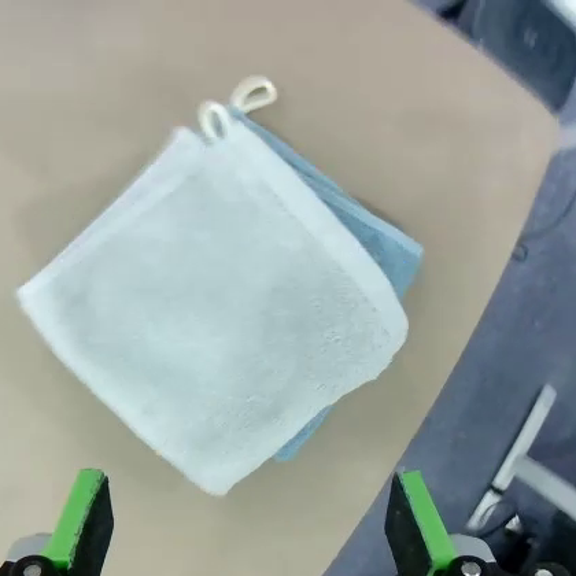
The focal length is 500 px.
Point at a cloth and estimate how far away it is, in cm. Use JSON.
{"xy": [217, 307], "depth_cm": 30.4}
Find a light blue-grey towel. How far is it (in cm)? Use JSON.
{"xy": [397, 254], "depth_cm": 32.6}
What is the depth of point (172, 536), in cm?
36.4
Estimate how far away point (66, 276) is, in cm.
27.7
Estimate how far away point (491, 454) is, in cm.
141.4
